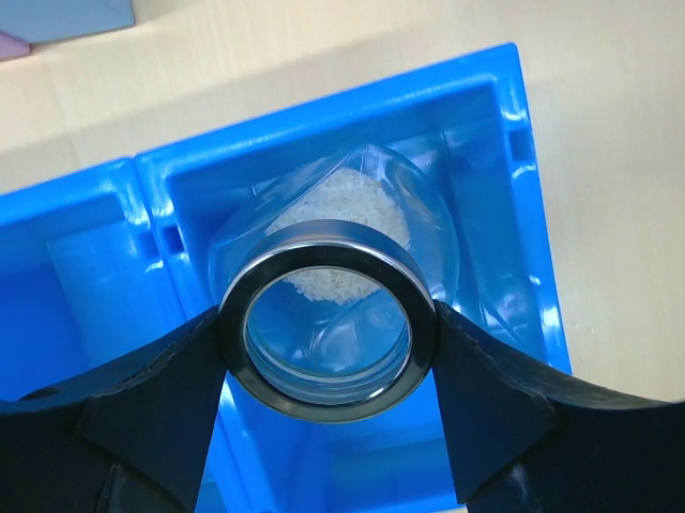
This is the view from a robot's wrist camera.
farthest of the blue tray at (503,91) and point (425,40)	point (425,40)
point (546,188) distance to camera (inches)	10.5
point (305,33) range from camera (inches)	10.2
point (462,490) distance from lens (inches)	4.1
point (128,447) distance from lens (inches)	3.3
